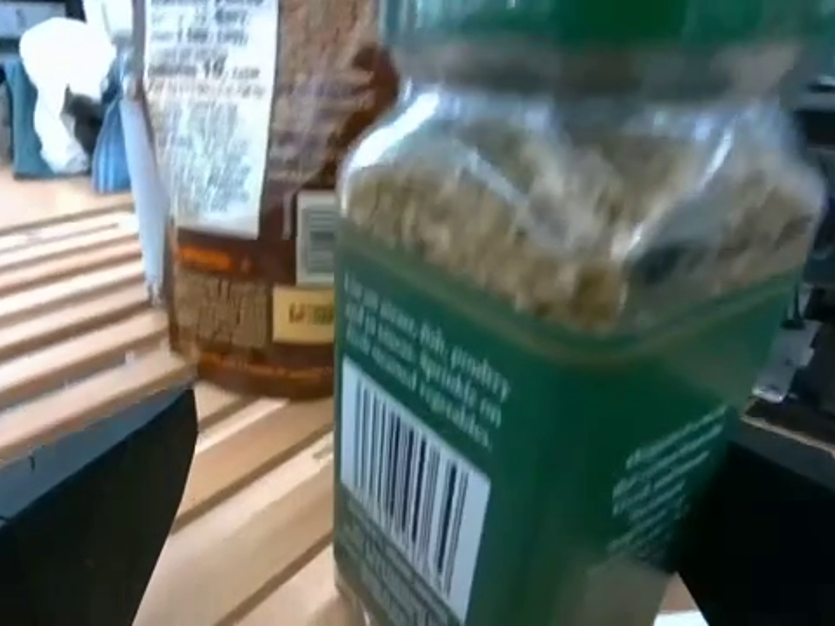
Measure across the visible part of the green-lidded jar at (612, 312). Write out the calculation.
Actual span: about 5.3 cm
Edge pixels: (337, 311), (779, 314)
Apparent span = sqrt((779 - 337)^2 + (314 - 311)^2) = 442 px
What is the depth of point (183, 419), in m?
0.100
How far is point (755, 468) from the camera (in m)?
0.071
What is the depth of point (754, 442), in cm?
7.5
